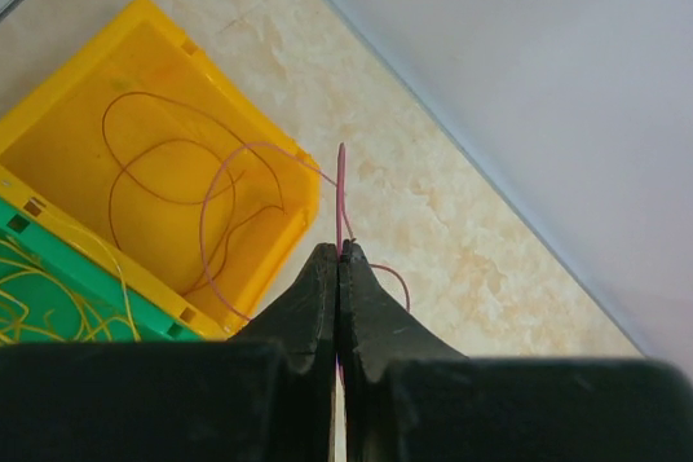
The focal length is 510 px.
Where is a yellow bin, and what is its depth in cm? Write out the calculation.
Pixel: (118, 144)
Opposite edges: (50, 77), (265, 290)
Apparent size = sqrt((265 - 50)**2 + (290 - 77)**2) = 303 px
Physical size ~ 17.5 cm
Distance from the camera = focal length * physical size / apparent size = 510 * 17.5 / 303 = 29.5 cm
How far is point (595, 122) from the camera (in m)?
0.419
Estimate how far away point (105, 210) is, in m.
0.310
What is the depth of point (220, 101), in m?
0.286
